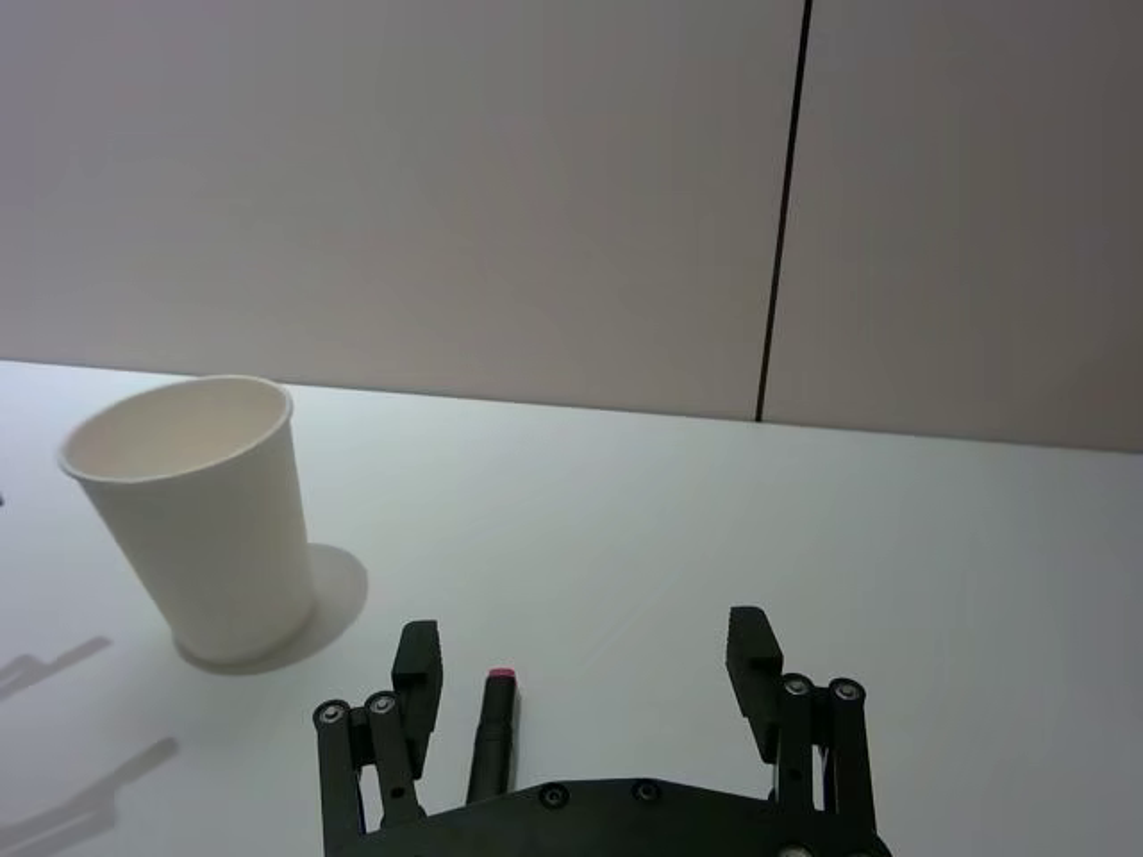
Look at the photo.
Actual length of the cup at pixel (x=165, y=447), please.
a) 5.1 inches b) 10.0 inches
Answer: a)
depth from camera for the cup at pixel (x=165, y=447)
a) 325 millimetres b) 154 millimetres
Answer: a)
